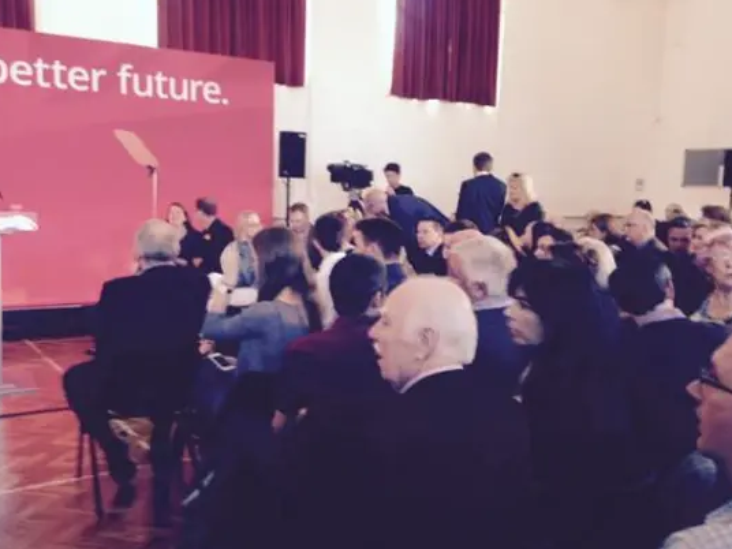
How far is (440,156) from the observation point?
37.3 feet

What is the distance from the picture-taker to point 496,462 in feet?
5.77

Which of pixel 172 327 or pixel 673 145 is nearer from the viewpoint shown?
pixel 172 327

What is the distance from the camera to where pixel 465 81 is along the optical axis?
37.3ft

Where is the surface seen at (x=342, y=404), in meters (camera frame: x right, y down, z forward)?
(-0.05, 0.26, 1.75)

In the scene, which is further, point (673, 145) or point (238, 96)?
point (673, 145)

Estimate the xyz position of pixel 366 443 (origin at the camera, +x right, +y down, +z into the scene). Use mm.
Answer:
(1, 327, 1671)

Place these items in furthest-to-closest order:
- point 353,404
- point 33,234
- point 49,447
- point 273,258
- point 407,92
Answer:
point 407,92, point 33,234, point 49,447, point 273,258, point 353,404

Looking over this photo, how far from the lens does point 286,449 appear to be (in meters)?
1.94

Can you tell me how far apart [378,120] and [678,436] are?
28.5 ft

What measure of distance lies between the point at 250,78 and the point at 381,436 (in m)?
7.37

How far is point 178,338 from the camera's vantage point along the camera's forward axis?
139 inches

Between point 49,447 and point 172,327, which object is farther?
point 49,447

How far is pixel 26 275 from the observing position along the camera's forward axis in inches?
290

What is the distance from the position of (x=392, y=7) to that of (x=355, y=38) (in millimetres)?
684

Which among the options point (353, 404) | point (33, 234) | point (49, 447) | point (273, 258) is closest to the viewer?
point (353, 404)

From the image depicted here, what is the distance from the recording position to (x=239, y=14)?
31.4 feet

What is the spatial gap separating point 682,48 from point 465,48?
369 centimetres

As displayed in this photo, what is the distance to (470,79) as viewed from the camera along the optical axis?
11.4 metres

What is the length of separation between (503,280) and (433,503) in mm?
1581

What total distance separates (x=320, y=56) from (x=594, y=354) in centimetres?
846

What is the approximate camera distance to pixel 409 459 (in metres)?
1.67

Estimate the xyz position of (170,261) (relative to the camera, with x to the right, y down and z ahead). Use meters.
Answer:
(-0.82, -0.05, 3.62)
